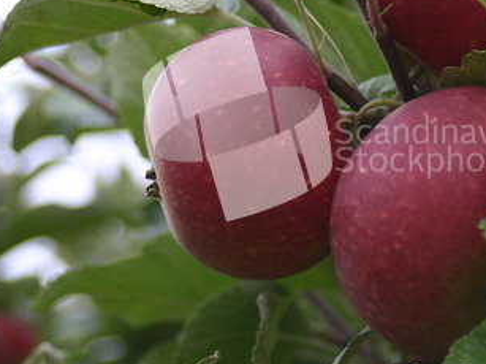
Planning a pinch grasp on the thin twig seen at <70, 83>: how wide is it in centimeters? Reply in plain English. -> Around 0.5 centimetres across.
